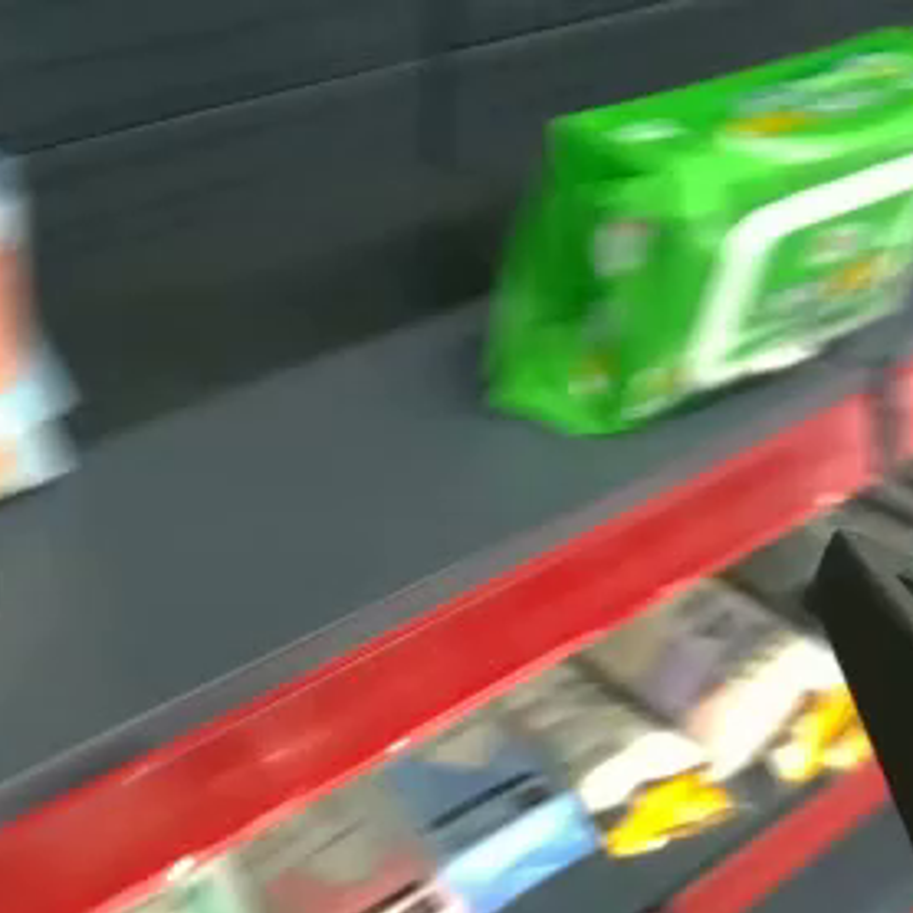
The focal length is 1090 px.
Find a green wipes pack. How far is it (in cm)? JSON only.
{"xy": [743, 195], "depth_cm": 36.0}
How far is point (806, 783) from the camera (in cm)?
81.8
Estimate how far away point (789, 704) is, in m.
0.797
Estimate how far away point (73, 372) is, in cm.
48.7
